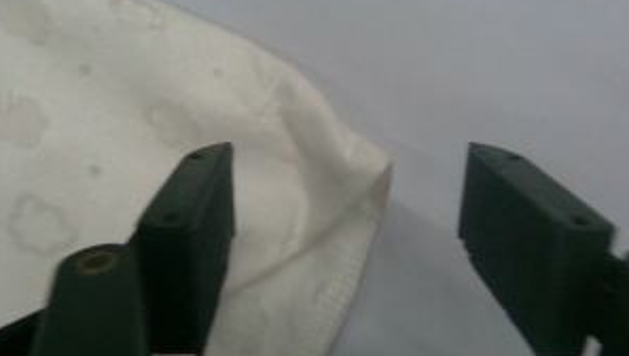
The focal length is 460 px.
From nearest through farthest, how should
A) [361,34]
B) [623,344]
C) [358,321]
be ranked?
[623,344]
[358,321]
[361,34]

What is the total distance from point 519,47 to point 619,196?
0.178 ft

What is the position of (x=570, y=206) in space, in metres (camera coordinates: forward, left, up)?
(0.074, -0.041, -0.004)

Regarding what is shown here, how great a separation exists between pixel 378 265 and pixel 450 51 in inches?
2.87

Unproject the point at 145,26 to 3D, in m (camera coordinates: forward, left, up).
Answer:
(0.142, 0.053, 0.048)

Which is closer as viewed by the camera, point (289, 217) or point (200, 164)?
point (200, 164)

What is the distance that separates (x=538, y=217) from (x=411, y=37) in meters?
0.09

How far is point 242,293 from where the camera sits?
0.12 m

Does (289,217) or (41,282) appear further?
(289,217)

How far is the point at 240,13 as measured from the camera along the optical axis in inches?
5.95

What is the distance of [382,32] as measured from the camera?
0.15 metres

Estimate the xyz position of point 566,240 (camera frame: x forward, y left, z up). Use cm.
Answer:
(6.9, -3.7, -0.9)

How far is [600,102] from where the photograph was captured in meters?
0.14

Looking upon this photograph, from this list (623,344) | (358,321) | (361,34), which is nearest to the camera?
(623,344)

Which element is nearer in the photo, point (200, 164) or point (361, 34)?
point (200, 164)

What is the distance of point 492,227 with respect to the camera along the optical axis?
88mm

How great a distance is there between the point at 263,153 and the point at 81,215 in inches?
1.99

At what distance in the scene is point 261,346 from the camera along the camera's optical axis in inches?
4.78

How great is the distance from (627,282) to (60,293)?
0.246 feet

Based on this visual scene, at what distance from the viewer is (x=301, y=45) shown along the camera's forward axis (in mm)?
147

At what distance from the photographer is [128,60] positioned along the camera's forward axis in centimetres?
13.9

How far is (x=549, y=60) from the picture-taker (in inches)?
5.82
